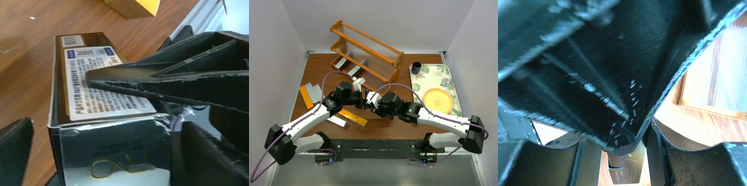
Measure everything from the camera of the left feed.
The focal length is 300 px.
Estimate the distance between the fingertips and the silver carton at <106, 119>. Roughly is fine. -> 1 inch
